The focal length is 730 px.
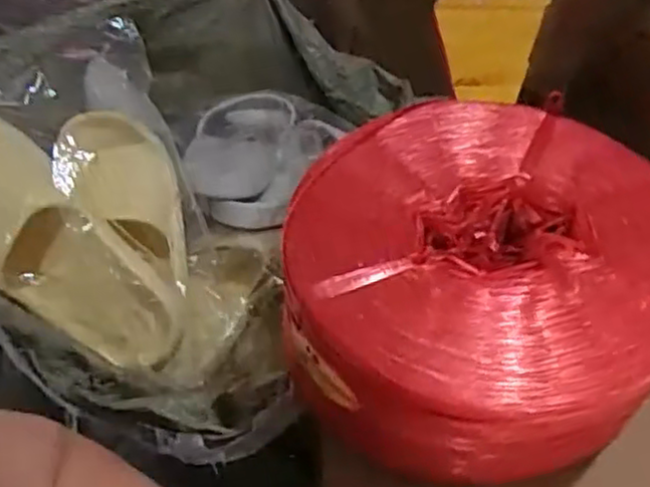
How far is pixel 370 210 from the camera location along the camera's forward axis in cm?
49.9

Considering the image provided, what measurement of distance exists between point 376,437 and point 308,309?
0.111m

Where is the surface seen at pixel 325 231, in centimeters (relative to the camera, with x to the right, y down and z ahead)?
(0.0, -0.8, 48.5)

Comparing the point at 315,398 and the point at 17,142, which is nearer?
the point at 315,398

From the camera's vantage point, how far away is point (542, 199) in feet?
1.716

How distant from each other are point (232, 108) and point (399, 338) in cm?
47.2

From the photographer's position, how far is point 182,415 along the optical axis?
52.4 cm

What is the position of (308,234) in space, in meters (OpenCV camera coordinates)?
(-0.010, -0.006, 0.483)

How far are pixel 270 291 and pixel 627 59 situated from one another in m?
0.497

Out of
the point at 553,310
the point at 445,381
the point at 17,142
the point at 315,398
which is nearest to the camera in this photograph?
the point at 445,381

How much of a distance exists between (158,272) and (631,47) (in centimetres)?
58.1

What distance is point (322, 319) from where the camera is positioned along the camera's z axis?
0.453 metres

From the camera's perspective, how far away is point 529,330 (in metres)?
0.449

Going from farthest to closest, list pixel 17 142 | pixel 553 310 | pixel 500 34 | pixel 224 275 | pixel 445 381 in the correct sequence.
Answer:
pixel 500 34 > pixel 224 275 > pixel 17 142 > pixel 553 310 > pixel 445 381

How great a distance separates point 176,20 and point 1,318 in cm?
40.2

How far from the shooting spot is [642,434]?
1.849 feet

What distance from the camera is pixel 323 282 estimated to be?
0.459 meters

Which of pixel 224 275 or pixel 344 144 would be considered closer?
pixel 344 144

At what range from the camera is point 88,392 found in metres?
0.553

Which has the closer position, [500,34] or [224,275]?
[224,275]

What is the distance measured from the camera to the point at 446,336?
0.447 m

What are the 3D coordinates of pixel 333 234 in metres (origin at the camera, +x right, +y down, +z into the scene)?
(0.006, -0.006, 0.482)

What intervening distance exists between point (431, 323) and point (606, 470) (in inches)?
8.80
